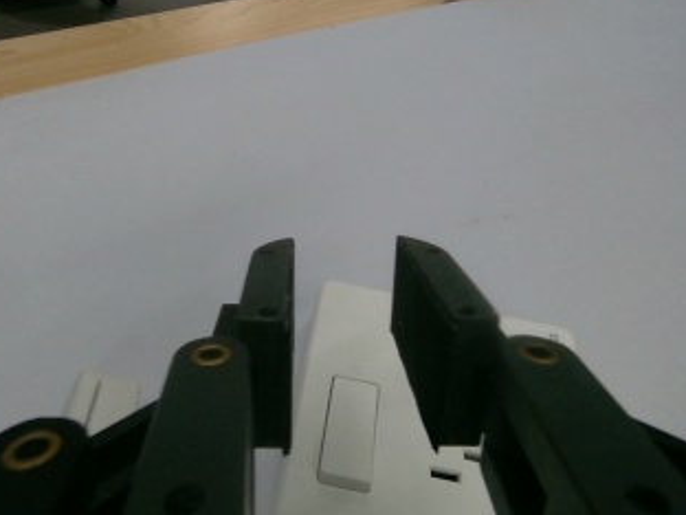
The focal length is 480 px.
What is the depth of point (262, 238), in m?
0.203
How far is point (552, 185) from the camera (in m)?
0.236
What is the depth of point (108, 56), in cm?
31.1
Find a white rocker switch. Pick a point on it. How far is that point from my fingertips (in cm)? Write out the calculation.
Where the fingertips would meet: at (335, 282), depth ≈ 11.4 cm
White rocker switch: at (348, 447), depth ≈ 12.8 cm
Forward = object depth − fingertip depth = 12.8 − 11.4 = 1.4 cm
Right of the fingertips ≈ 0.5 cm
Down from the fingertips ≈ 4.5 cm
Straight-line distance = √(forward² + right² + down²) = √(1.4² + 0.5² + 4.5²) = 4.7 cm
